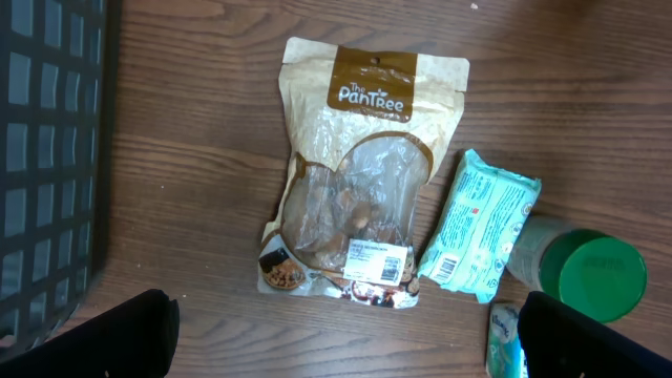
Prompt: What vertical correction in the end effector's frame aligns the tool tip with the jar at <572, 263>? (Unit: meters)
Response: Down by 0.081 m

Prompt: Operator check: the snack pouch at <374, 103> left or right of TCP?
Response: Right

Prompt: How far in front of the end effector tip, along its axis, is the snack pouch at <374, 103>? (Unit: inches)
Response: 8.3 in

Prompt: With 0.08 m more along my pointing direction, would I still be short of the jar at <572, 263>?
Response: Yep

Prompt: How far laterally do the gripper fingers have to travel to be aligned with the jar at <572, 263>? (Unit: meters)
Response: Right by 0.169 m

